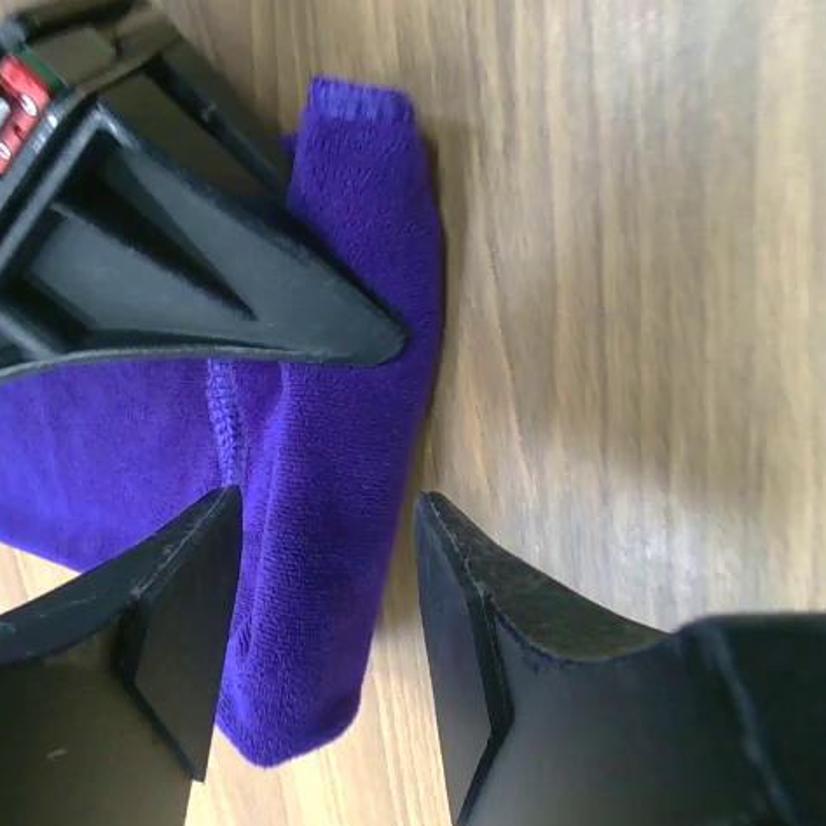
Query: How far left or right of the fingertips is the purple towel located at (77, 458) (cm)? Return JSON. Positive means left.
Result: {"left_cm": 10.4}
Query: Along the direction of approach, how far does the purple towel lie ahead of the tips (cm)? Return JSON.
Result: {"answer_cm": 8.2}
